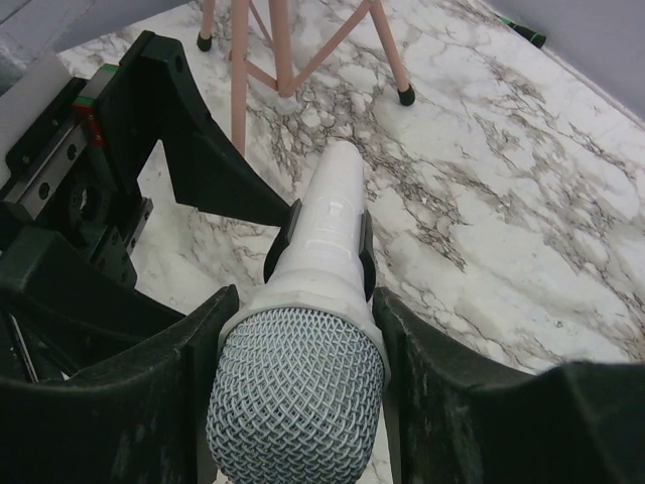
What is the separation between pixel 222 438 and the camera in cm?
9.1

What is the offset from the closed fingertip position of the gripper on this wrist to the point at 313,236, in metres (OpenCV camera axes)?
(0.001, -0.023, 0.001)

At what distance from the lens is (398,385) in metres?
0.11

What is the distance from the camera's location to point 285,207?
240 millimetres

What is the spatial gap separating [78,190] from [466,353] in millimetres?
164

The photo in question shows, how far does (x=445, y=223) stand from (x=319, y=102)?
22.3cm

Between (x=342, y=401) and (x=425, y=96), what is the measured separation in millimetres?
495

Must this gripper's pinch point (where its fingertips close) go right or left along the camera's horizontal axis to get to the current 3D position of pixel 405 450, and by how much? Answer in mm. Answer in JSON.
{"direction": "right", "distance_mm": 27}

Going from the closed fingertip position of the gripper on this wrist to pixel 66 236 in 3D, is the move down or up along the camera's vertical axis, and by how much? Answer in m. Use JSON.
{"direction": "up", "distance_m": 0.023}

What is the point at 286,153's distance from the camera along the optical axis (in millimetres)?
469

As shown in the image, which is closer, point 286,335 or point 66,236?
point 286,335

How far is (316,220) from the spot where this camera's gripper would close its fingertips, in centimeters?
3.2

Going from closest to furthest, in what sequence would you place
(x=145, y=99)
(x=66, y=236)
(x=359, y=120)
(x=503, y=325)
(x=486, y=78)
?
(x=66, y=236), (x=145, y=99), (x=503, y=325), (x=359, y=120), (x=486, y=78)

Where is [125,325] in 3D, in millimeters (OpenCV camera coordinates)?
(-74, 30, 144)

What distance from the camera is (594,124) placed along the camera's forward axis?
0.50m

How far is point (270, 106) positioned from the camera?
1.639 ft

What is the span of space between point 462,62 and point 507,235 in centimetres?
26.8

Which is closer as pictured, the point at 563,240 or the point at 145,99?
the point at 145,99

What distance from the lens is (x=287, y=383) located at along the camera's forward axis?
9.3 cm

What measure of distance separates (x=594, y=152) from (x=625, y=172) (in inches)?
1.64

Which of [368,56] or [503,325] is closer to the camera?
[503,325]

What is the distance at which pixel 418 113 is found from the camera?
50.0 cm

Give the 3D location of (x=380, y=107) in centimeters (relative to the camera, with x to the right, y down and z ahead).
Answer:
(7.0, -17.5, 50.3)

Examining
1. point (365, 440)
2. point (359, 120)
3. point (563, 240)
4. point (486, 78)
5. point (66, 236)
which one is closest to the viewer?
point (365, 440)

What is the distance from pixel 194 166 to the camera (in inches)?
8.62

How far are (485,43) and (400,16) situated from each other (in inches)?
5.10

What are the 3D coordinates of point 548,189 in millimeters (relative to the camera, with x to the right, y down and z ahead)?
(259, -65, 456)
